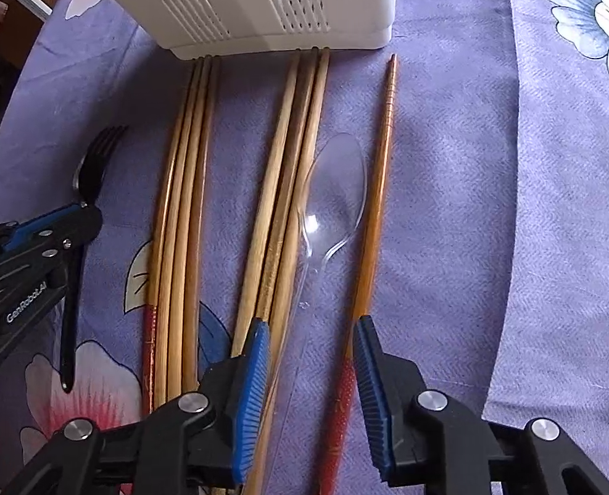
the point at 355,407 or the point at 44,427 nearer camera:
The point at 355,407.
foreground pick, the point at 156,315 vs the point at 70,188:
The point at 156,315.
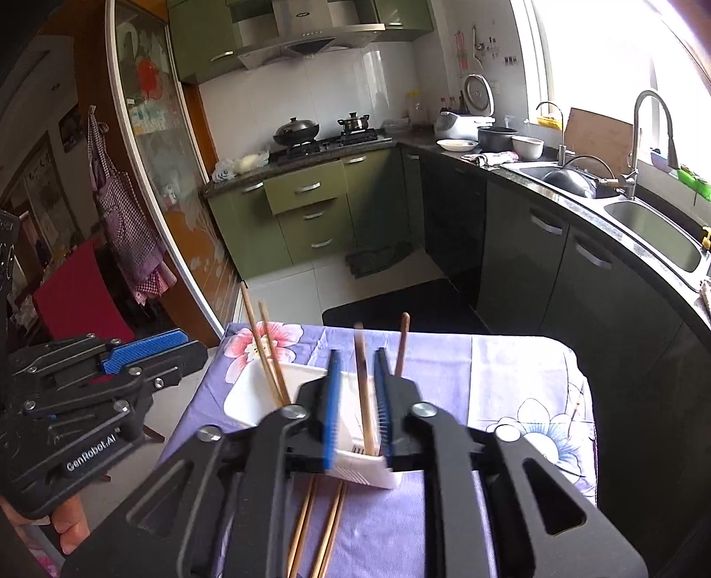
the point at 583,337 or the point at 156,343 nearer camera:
The point at 156,343.
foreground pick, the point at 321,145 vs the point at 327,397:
The point at 327,397.
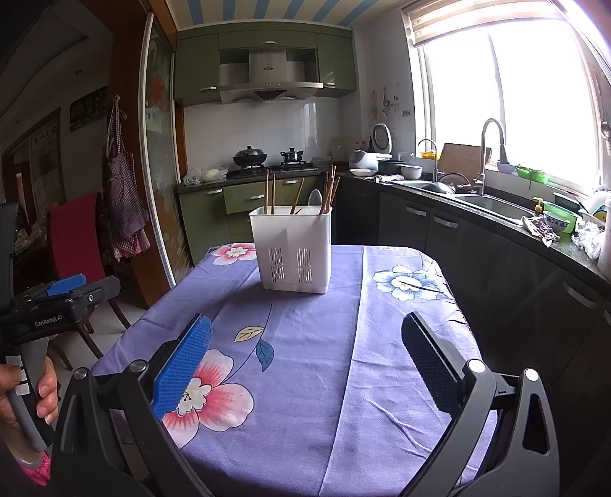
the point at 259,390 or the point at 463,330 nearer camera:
The point at 259,390.
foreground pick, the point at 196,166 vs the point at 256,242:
The point at 256,242.
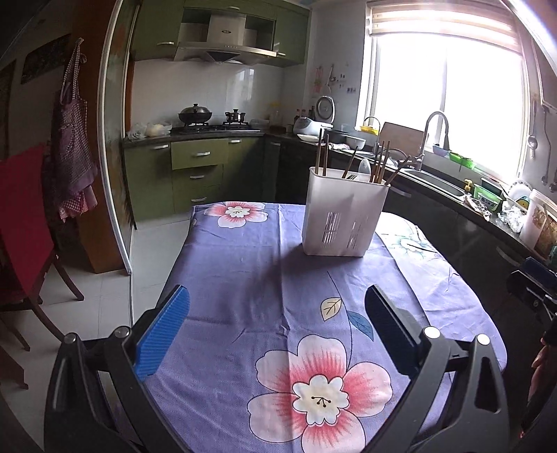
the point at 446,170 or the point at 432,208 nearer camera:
The point at 432,208.
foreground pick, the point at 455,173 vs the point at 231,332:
The point at 231,332.
